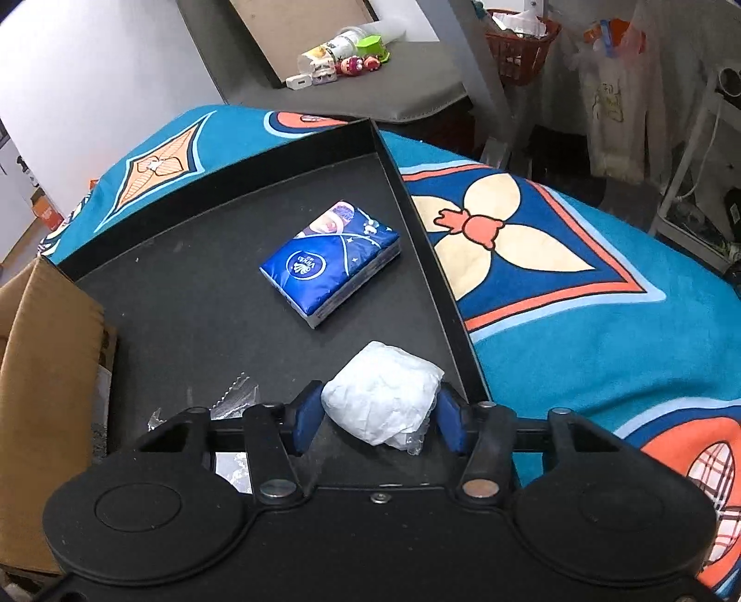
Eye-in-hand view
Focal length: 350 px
Point to a blue patterned blanket, then give the depth in mm.
(x=579, y=287), 178 millimeters
Any black tray in view? Reply YES or NO.
YES.
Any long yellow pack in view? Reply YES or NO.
NO.
